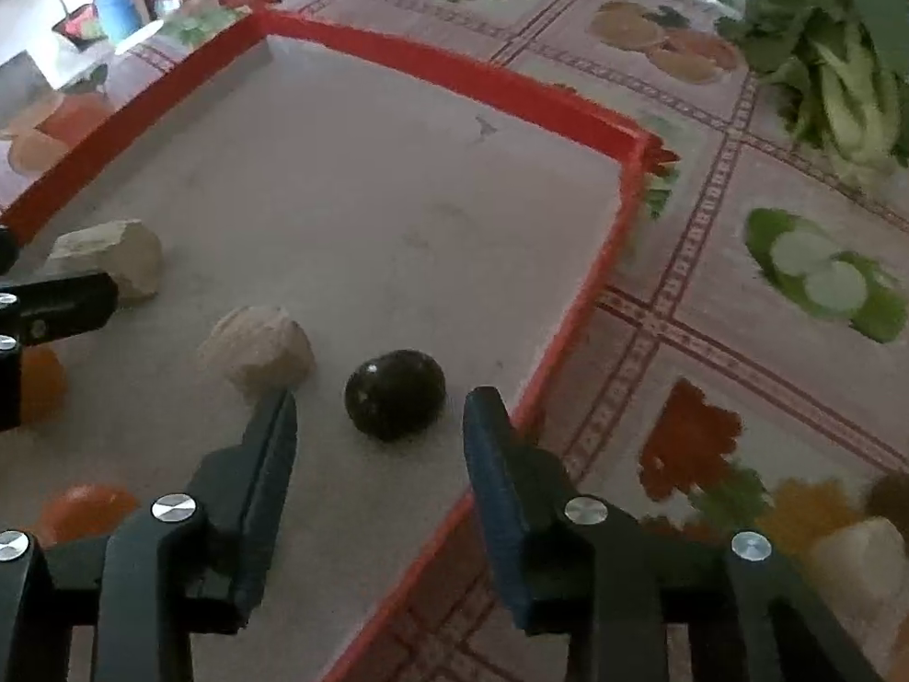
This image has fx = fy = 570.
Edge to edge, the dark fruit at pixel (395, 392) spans 2.7 cm.
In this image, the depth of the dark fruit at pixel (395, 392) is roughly 14.5 cm.
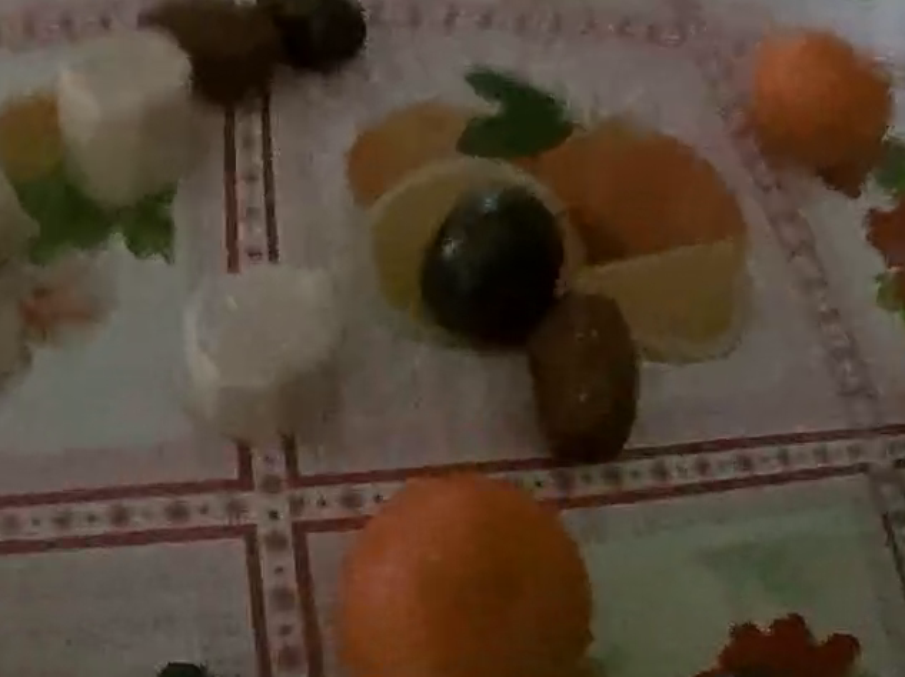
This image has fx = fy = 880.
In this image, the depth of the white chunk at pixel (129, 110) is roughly 13.5 cm.
